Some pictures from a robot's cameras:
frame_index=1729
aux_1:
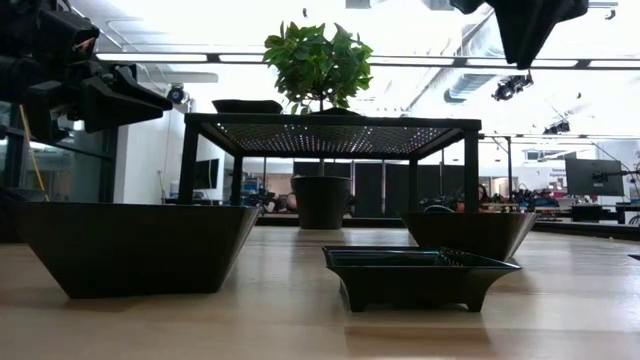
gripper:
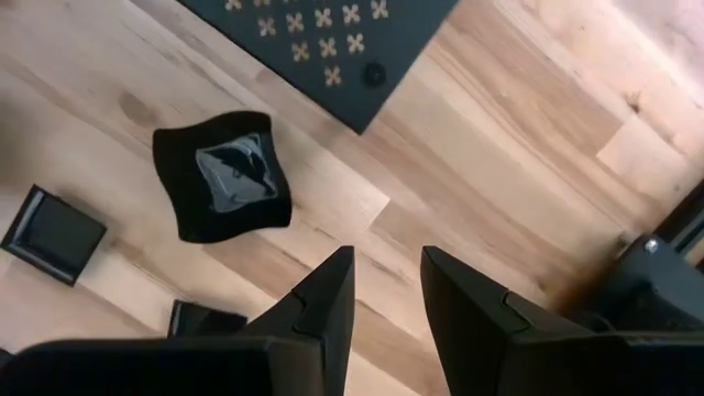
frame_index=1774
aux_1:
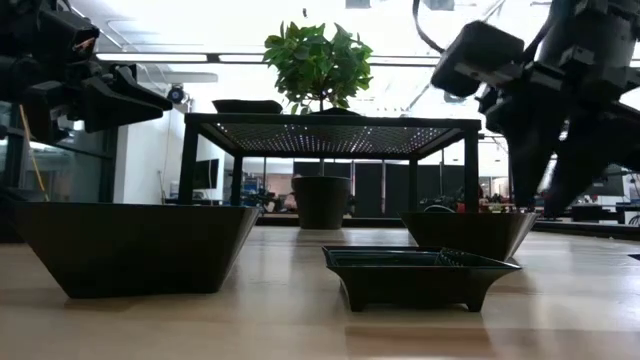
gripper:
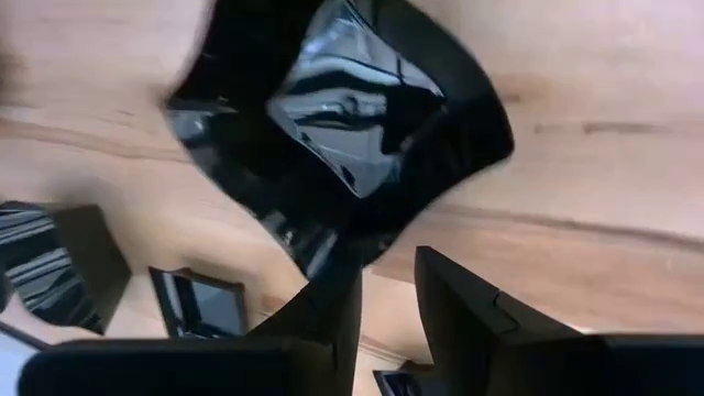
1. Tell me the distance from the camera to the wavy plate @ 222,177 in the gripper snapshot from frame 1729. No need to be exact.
263 mm, roughly.
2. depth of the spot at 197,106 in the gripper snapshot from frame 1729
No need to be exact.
280 mm, roughly.
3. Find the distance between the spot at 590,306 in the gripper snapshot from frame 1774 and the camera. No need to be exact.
133 mm, roughly.
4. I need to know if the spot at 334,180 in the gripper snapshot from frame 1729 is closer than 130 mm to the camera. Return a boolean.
false
